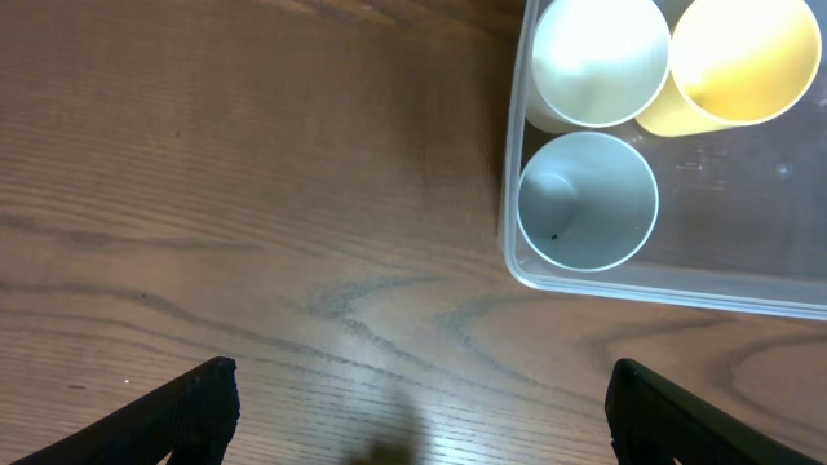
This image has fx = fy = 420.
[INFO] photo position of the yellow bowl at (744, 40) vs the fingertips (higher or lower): higher
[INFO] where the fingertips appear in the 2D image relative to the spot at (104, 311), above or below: below
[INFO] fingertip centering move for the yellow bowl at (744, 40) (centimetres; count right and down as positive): [19.1, -6.6]
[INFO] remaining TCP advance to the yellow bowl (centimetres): 19.5
